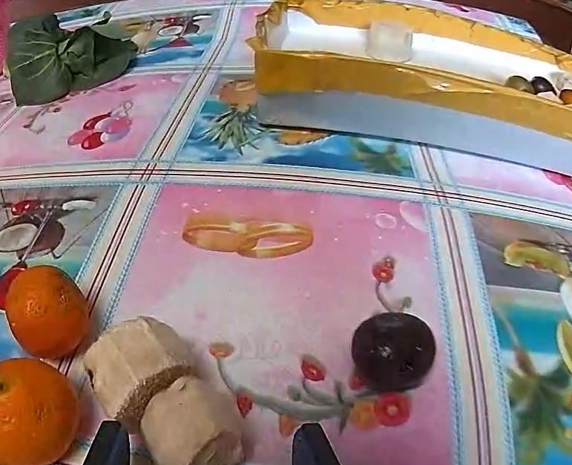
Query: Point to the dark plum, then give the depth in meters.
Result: column 393, row 352, 0.131 metres
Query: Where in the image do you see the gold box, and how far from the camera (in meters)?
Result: column 460, row 129, 0.239 metres
